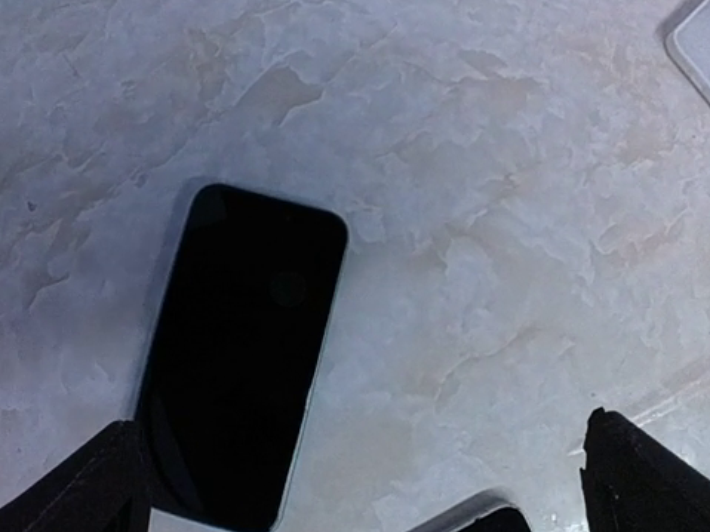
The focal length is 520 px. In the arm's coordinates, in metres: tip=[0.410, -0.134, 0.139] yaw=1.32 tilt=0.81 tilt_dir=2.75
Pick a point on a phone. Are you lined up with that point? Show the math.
Phone: pixel (258, 263)
Where the gripper would land, going straight down: (322, 412)
Gap right in the picture ≈ -0.027 m
Gap up in the picture ≈ 0.064 m
Picture right, in the arm's axes = (cos(yaw), sin(yaw)) = (cos(1.32), sin(1.32)) = (0.248, 0.969)
Picture up, in the arm's axes = (-sin(yaw), cos(yaw)) = (-0.969, 0.248)
Move = gap right × picture right + gap up × picture up = -0.027 × (0.248, 0.969) + 0.064 × (-0.969, 0.248) = (-0.069, -0.010) m
New position = tip + move = (0.410, -0.134) + (-0.069, -0.010) = (0.341, -0.144) m
Length of the move = √((-0.069)² + (-0.010)²) = 0.070 m
Lined up (within 0.02 m)? 0.070 ≥ 0.02, so no
